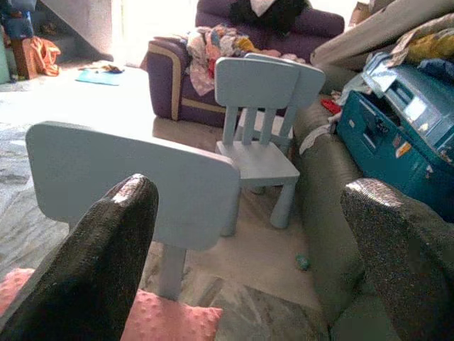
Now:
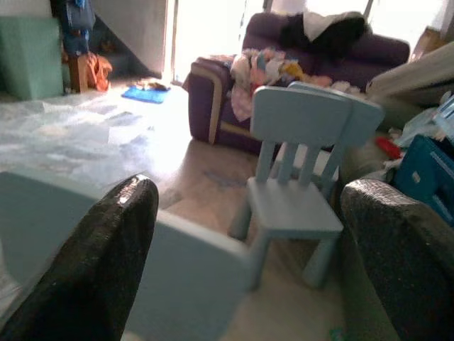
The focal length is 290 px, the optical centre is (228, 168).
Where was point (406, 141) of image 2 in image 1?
[345, 99]
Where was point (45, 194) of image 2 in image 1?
[78, 137]
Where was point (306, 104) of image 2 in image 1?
[261, 71]
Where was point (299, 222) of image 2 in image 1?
[264, 172]
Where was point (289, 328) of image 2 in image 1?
[264, 260]
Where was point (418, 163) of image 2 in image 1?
[352, 112]
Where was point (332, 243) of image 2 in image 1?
[292, 187]
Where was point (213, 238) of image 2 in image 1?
[213, 154]
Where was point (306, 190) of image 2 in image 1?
[266, 147]
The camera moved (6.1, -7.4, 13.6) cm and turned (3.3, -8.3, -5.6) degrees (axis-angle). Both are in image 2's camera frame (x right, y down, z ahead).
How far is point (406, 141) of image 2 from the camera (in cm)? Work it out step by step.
Same point in image 1: (345, 99)
Lens distortion: small
With the camera's turn undone = (345, 99) rotated by (-3.3, 8.3, 5.6) degrees = (401, 127)
Shift in y = 127 - 141 = -14 px
Pixels from centre = 127 - 168 = -41 px
Depth = (focal length × move down - pixels from centre × move ahead) / shift = (290 × (-7.4) - (-41) × 13.6) / (-14) = (-2146 - (-557.6)) / (-14) = -1588.4 / (-14) = 113.5 cm
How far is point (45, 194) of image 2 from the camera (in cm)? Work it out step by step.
Same point in image 1: (78, 137)
Lens distortion: small
With the camera's turn undone = (78, 137) rotated by (-3.3, 8.3, 5.6) degrees = (131, 144)
Shift in x = 131 - 45 = 86 px
Pixels from centre = 131 - 228 = -97 px
Depth = (focal length × move right - pixels from centre × move ahead) / shift = (290 × 6.1 - (-97) × 13.6) / 86 = (1769 - (-1319.2)) / 86 = 3088.2 / 86 = 35.9 cm
